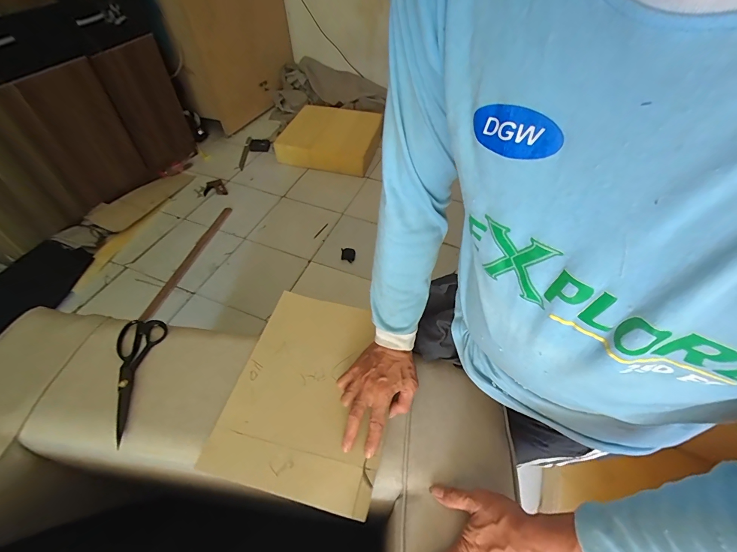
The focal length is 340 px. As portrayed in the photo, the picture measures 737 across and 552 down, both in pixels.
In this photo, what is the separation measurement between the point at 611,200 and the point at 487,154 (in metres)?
0.081

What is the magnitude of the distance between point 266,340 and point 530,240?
0.489 metres

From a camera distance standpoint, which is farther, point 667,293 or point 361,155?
point 361,155

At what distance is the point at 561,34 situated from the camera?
0.167 metres

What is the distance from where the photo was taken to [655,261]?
0.179m

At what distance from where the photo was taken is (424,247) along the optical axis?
0.454m

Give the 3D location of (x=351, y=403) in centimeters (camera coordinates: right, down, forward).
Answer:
(-2.7, 19.4, 51.4)

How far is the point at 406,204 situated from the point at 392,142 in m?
0.075

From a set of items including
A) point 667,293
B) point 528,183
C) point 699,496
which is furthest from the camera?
point 699,496

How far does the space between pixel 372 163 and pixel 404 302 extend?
189.7 centimetres

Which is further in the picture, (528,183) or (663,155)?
(528,183)

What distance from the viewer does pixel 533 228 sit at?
0.767 ft

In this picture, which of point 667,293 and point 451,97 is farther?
point 451,97

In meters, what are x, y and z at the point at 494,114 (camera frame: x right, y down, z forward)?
(0.079, -0.101, 0.210)

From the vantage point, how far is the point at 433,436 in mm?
519

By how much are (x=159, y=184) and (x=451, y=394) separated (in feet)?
6.511

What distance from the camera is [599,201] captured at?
0.189 metres

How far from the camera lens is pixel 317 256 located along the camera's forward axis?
166.9cm

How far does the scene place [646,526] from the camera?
0.281m

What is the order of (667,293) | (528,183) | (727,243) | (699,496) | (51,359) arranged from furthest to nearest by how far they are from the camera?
(51,359) > (699,496) > (528,183) > (667,293) > (727,243)

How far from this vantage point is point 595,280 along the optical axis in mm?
214

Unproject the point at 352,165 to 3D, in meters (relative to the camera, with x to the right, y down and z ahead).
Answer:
(-0.103, -0.708, 2.148)
